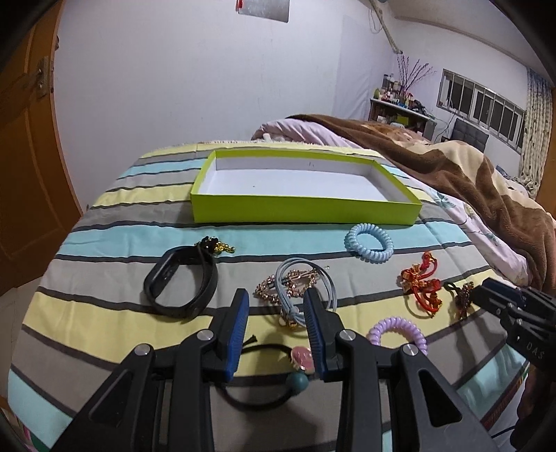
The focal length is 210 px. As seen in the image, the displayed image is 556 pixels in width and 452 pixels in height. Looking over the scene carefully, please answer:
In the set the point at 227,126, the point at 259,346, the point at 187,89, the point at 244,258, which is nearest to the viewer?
the point at 259,346

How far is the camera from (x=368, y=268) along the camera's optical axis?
186mm

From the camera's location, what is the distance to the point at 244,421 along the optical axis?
0.09 meters

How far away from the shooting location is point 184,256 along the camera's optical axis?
174mm

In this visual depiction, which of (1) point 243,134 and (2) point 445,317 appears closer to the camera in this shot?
(2) point 445,317

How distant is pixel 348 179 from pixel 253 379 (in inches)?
12.46

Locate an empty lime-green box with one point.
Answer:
(306, 212)

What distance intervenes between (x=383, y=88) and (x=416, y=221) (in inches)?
101.11

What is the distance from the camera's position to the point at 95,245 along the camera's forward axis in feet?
0.58

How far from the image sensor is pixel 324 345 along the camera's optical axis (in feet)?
0.24

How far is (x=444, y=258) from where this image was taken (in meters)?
0.20

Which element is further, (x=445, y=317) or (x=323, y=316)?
(x=445, y=317)

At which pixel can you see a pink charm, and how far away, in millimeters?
(300, 354), 118 millimeters

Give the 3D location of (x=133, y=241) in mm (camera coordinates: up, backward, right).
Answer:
(-2, -189, -148)

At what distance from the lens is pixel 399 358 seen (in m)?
0.06

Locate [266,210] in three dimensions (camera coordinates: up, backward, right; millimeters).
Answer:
(28, -213, -8)

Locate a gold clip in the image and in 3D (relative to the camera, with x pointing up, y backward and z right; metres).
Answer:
(295,282), at (-0.035, -0.171, 0.017)

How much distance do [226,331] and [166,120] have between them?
130.8 cm

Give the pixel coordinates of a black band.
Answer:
(181,282)

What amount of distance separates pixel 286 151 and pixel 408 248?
0.760 feet

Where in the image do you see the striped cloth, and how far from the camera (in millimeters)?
(104, 313), 125 millimeters

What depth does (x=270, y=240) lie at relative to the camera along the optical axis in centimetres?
20.7
